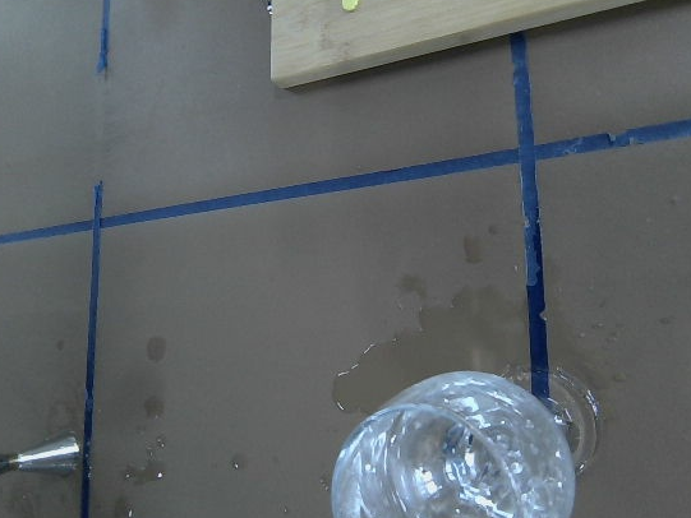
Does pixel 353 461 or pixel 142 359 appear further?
pixel 142 359

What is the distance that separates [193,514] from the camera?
0.466 meters

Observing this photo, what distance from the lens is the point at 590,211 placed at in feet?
1.165

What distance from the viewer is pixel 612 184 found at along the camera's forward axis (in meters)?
0.351

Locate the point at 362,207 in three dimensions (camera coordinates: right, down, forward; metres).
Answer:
(0.012, -0.038, 0.430)

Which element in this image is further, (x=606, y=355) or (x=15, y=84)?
(x=15, y=84)

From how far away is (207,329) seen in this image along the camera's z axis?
483 mm

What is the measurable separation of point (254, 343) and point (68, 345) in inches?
8.56

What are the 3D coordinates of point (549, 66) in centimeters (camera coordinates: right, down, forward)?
(13.1, -12.3, 37.7)

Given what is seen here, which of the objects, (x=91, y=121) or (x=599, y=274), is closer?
(x=599, y=274)

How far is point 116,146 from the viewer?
56.3 centimetres

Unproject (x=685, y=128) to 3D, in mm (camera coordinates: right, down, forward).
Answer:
(194, -75, 336)

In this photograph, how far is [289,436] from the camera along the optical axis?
434 millimetres

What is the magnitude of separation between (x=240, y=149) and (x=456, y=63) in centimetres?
18.8

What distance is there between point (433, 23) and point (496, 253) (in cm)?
16.3

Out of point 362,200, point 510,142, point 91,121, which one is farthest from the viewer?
point 91,121

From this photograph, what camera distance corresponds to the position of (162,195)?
1.727 feet

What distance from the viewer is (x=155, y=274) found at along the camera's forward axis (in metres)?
0.518

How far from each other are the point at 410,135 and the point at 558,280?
0.144m

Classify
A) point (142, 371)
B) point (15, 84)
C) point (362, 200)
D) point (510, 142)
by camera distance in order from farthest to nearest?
point (15, 84), point (142, 371), point (362, 200), point (510, 142)

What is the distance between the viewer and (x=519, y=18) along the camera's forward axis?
37.6 cm

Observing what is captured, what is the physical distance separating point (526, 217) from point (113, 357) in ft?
1.238

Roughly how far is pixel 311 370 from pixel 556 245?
0.192 m
